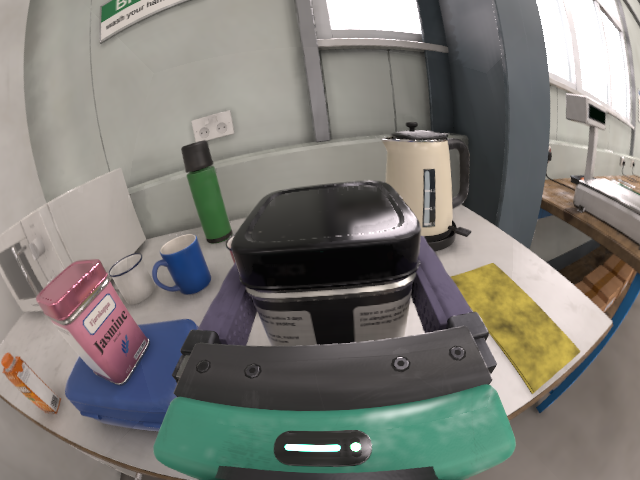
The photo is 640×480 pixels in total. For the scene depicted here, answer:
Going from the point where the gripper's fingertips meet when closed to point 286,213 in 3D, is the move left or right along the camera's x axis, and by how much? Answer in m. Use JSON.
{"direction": "left", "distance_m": 0.023}

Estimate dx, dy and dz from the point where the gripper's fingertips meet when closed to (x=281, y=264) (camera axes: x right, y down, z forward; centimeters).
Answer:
(-2.1, 1.6, -8.2)

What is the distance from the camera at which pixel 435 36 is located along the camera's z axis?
0.62 meters

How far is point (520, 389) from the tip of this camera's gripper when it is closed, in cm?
28.5

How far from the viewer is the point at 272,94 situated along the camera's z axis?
716 millimetres

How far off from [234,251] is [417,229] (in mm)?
68

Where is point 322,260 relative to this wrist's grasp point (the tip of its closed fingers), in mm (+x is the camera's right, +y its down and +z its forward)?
(-7, 15, -84)

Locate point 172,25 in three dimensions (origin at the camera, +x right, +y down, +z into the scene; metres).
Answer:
(-0.522, -0.759, 0.520)

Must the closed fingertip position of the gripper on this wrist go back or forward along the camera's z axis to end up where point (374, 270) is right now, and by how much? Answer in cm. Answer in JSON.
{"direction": "back", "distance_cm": 8.3}

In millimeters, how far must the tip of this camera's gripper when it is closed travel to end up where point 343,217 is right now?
67

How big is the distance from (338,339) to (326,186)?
86mm

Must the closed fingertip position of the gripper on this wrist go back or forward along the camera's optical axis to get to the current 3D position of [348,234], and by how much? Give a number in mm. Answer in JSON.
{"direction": "back", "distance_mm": 80}

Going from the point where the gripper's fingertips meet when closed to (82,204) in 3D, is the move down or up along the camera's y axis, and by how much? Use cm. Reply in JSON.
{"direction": "up", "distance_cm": 7.9}

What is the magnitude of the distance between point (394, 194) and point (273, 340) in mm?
93

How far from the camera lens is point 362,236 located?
8.3 centimetres

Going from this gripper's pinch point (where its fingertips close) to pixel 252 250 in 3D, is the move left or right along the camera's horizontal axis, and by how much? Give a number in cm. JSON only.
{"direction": "left", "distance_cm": 3.1}

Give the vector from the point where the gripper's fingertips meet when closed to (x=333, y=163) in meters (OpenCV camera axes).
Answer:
(0.034, -0.227, 0.562)

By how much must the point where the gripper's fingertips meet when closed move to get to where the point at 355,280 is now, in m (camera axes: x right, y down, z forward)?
(0.005, 0.022, -0.080)

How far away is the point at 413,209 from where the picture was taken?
1.423 ft

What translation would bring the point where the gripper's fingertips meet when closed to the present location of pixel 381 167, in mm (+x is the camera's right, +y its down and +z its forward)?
(191, -226, 586)
